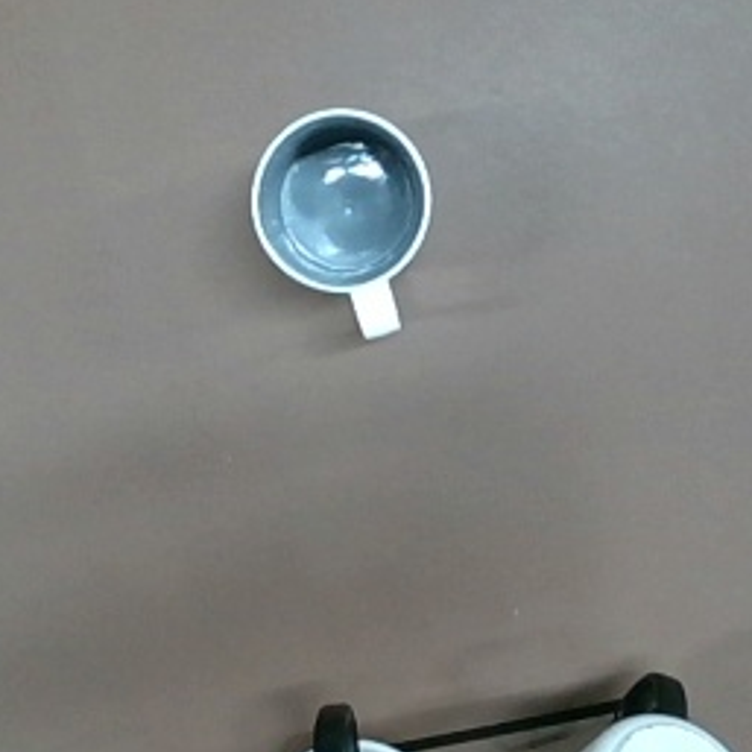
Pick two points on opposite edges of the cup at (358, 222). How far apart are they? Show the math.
Actual size ≈ 8.2 cm
Opposite edges: (253, 192), (419, 240)
Apparent size = sqrt((419 - 253)^2 + (240 - 192)^2) = 173 px
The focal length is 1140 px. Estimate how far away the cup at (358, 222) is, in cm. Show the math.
Depth = focal length * actual size / apparent size = 1140 * 8.2 / 173 = 54.0 cm
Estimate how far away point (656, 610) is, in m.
0.638
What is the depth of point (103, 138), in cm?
60.8
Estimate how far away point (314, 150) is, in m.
0.552
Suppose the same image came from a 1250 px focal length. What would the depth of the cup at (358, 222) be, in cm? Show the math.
Depth = focal length * actual size / apparent size = 1250 * 8.2 / 173 = 59.2 cm
